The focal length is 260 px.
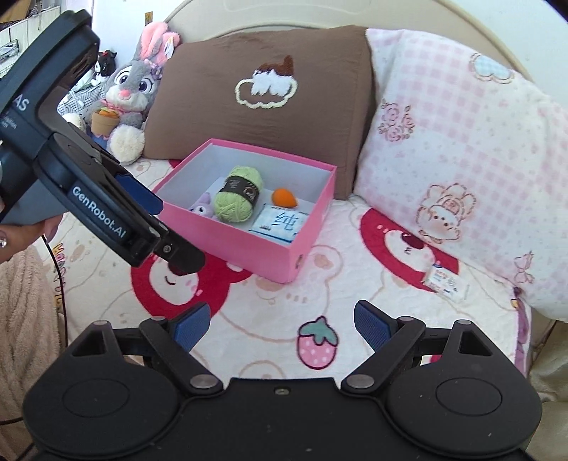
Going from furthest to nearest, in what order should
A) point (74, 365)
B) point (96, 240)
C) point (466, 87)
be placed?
point (96, 240) → point (466, 87) → point (74, 365)

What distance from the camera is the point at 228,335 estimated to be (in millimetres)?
380

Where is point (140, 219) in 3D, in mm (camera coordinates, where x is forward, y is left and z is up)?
(117, 69, 13)

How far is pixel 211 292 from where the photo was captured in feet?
1.413

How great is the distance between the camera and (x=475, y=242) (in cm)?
41.1

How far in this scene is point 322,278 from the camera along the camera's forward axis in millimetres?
442

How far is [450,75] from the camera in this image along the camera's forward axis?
0.291m

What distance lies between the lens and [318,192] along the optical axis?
525 millimetres

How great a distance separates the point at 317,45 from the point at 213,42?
341mm

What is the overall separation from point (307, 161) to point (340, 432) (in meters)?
0.481

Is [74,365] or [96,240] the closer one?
[74,365]

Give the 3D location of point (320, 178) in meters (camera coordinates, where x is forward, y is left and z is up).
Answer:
(0.495, -0.076, 0.130)

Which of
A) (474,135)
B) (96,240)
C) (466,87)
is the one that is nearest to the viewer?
(466,87)

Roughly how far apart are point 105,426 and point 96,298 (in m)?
0.485

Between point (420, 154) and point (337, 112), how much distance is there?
0.171 meters

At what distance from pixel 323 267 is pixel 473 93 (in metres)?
0.403

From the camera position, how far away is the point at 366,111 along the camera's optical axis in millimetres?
455

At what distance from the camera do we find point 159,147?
667 millimetres

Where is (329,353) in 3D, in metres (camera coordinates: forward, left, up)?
(0.358, -0.071, -0.157)

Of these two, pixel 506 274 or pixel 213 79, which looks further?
pixel 213 79

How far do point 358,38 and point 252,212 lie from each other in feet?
1.348

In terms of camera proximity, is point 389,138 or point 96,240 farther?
point 96,240

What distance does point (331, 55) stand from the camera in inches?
15.39
